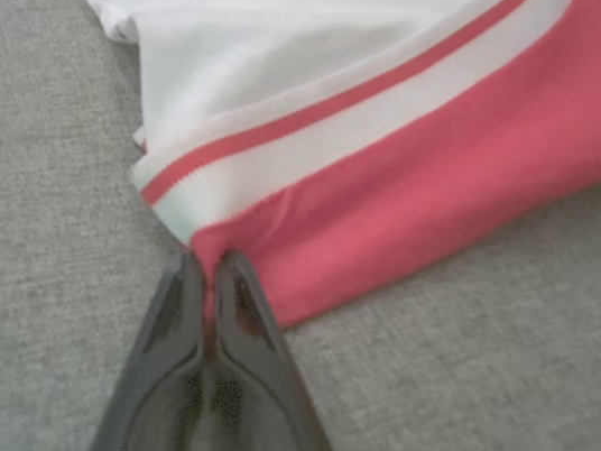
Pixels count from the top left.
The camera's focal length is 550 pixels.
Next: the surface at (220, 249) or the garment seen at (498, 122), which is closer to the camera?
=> The surface at (220, 249)
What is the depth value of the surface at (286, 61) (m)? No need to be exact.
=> ~0.12 meters
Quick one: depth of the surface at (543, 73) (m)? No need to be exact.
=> ~0.14 meters
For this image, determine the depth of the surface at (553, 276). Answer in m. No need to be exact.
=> ~0.12 meters
